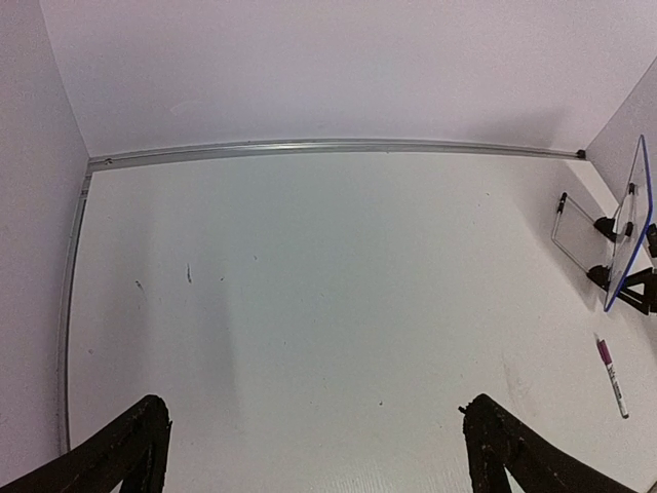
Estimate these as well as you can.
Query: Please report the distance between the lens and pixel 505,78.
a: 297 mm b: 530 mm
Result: b
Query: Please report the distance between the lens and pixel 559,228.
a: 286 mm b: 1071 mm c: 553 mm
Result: c
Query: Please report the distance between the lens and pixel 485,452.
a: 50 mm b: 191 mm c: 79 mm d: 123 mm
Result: c
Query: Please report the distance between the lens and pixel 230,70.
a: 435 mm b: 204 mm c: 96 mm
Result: a
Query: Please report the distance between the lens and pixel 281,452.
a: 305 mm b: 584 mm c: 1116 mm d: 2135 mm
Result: a
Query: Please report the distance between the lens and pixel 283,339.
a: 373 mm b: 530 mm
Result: a
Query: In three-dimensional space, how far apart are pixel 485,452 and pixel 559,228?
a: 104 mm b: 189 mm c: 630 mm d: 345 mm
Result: c
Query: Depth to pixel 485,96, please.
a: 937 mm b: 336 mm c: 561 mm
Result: c
